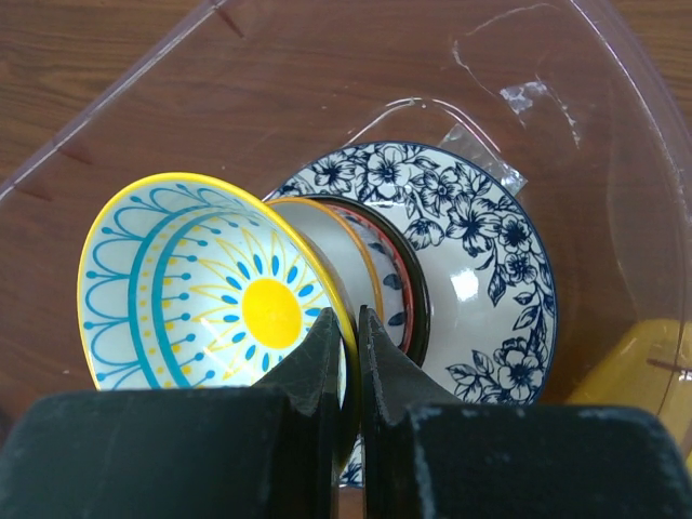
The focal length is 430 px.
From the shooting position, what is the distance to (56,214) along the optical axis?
484 millimetres

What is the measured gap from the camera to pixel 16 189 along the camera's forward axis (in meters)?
0.275

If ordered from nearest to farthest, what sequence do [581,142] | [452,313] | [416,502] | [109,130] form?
[416,502]
[452,313]
[581,142]
[109,130]

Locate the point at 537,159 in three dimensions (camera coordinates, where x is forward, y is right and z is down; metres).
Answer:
(0.322, 0.140, -0.081)

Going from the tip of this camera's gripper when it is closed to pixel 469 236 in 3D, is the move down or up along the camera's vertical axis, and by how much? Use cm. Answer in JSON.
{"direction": "up", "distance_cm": 3.6}

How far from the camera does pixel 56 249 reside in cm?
47.8

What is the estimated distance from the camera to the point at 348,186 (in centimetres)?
29.3

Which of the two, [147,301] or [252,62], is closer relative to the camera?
[147,301]

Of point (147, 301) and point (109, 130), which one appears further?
point (109, 130)

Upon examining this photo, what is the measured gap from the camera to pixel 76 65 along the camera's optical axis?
498 millimetres

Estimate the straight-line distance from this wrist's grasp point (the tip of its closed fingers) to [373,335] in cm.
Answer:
3.7

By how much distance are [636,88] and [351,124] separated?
0.718 feet

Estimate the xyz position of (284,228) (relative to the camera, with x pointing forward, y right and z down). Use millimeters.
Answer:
(125, -21, -11)

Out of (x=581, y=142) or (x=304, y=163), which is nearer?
(x=581, y=142)

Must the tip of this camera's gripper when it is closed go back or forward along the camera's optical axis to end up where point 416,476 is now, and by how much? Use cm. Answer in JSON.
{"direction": "back", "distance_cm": 11.6}

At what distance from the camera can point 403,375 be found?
0.283ft

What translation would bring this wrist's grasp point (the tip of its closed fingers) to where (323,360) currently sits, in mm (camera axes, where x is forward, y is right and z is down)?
(-54, -6, 3)

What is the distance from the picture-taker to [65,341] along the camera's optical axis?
0.460m

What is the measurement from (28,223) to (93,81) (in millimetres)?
183

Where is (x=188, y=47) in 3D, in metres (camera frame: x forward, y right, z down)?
(0.444, -0.175, -0.231)

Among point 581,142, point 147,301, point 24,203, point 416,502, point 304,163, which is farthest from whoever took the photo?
point 24,203

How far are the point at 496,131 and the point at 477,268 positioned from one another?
136mm

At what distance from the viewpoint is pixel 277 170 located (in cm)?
39.5

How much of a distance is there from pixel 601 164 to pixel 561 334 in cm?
12.7

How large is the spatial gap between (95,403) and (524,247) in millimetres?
238

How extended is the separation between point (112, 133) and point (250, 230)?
397mm

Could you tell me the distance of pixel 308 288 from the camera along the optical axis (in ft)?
0.558
